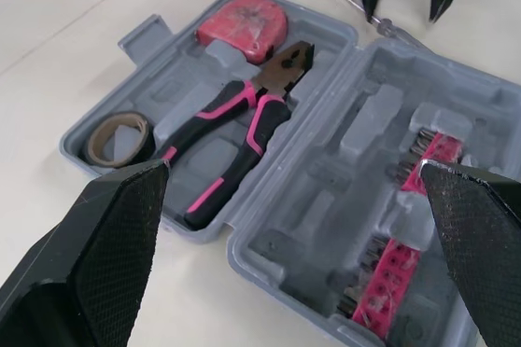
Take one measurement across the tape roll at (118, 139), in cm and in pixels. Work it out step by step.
Real size: about 4.3 cm
Edges: (84, 148), (152, 131)
Apparent size = sqrt((152 - 84)^2 + (148 - 131)^2) = 70 px
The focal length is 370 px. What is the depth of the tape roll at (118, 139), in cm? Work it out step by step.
Depth = focal length * real size / apparent size = 370 * 4.3 / 70 = 22.7 cm
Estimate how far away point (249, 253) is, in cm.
18.4
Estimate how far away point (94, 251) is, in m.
0.061
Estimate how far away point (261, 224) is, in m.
0.196
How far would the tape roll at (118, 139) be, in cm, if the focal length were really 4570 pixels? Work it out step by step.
Depth = focal length * real size / apparent size = 4570 * 4.3 / 70 = 280.7 cm
